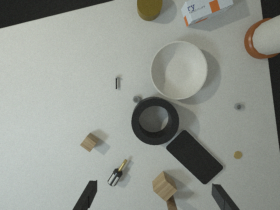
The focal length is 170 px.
- Determine whether the roll of tape at (160,134) is within 40 cm of the end-effector fingertips.
- Yes
- Which way must you shift to be aligned with the cube at (89,142): left or right?
- Left for the cube at (89,142).
- Across and up/down, how far is the bowl at (178,70) from where the TCP is pointing? (in cm)
- That's 7.5 cm right and 13.0 cm up.
- How far off is the bolt at (115,81) from the hand's fingertips? (in cm)
- It's 30.5 cm.
- I'm trying to aim at the nut at (136,101) — tell me the sideways and up/down shift. (in cm)
- Jog 2.9 cm left and 5.2 cm up.
- Tool tip moves 40 cm along its heading. Still short of the screwdriver at (116,175) afterwards?
- No
- gripper to the screwdriver at (116,175): go left or go right?
- Looks like left.
